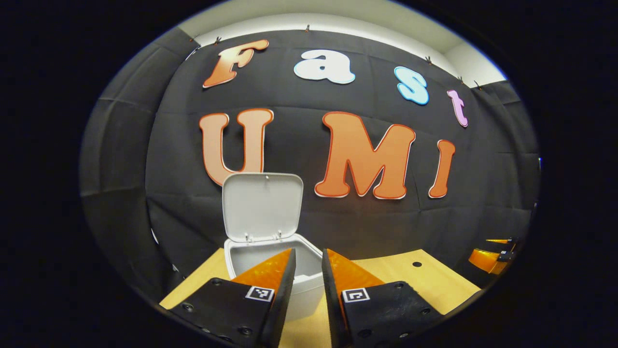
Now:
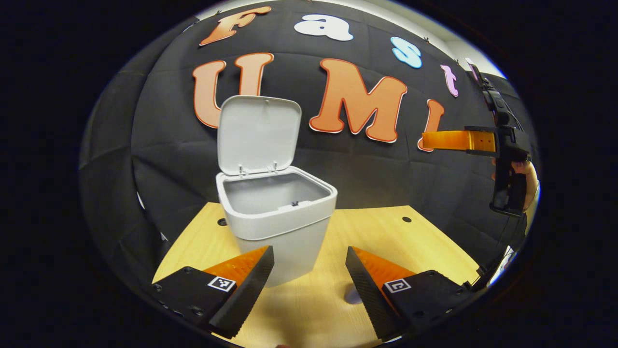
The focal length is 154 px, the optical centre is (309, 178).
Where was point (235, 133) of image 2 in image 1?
[239, 206]
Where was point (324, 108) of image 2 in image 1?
[329, 173]
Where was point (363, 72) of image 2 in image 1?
[368, 123]
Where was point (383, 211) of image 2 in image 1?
[394, 259]
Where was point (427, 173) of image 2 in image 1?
[438, 218]
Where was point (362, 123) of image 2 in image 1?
[369, 183]
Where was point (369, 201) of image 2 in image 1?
[378, 255]
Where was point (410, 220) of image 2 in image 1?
[421, 264]
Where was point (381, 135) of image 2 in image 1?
[389, 193]
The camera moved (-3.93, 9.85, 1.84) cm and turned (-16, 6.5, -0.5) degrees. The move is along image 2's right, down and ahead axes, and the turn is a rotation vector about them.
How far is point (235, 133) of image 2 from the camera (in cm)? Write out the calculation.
Same point in image 1: (239, 206)
Lens distortion: too large to triangulate
Depth by eye ~ 30.9 cm
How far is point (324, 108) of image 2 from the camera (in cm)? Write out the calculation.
Same point in image 1: (329, 173)
Lens distortion: too large to triangulate
Depth by eye ~ 46.5 cm
